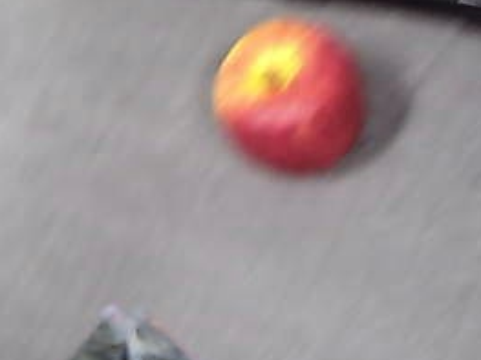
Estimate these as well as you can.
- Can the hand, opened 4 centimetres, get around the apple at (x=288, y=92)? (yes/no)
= No.
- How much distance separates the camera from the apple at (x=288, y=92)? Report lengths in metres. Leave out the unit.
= 0.376
